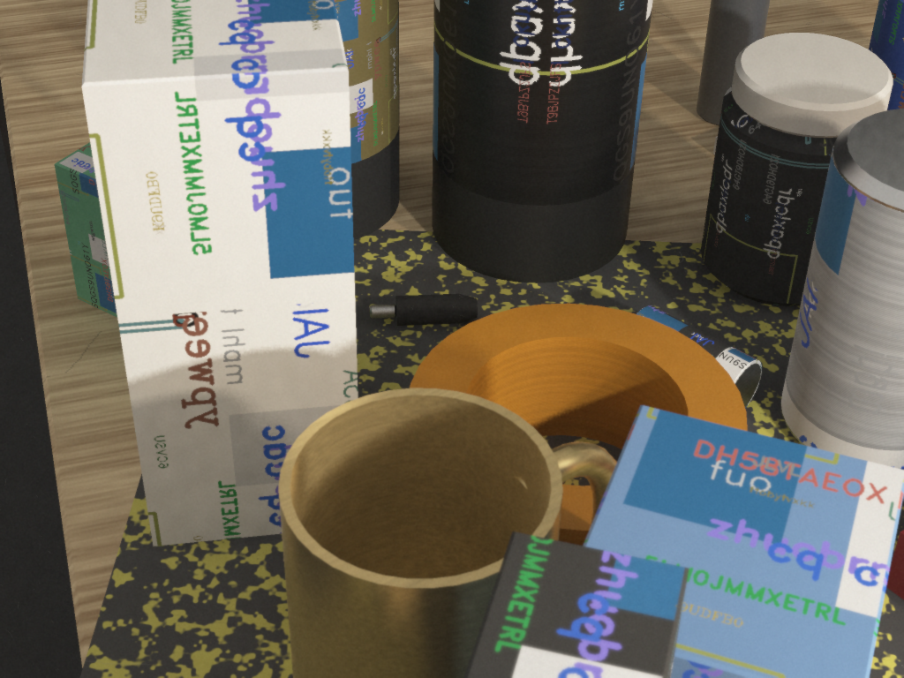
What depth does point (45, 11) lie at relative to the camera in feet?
2.737

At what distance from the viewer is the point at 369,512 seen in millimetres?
442

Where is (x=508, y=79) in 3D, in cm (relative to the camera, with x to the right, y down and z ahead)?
(2.2, -10.1, 58.8)

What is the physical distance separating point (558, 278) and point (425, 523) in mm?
220

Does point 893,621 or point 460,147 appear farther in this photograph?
point 460,147

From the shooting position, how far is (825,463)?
36.4 centimetres

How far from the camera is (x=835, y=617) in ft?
1.071

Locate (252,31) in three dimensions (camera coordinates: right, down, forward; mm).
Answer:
(-58, -89, 435)

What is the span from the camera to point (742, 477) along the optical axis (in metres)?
0.360

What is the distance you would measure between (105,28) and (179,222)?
5.9cm

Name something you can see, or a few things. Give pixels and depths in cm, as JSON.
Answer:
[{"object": "plug", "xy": [428, 309], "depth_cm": 61.6}, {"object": "mug", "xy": [412, 520], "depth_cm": 44.9}]

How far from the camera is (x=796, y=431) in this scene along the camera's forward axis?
56.6 centimetres

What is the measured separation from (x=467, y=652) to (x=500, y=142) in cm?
27.6

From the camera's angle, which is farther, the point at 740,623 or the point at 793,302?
the point at 793,302

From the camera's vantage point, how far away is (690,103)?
0.768 meters

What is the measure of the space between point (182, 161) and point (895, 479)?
21.3 cm

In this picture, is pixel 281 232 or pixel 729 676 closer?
pixel 729 676

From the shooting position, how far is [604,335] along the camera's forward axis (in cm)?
54.4
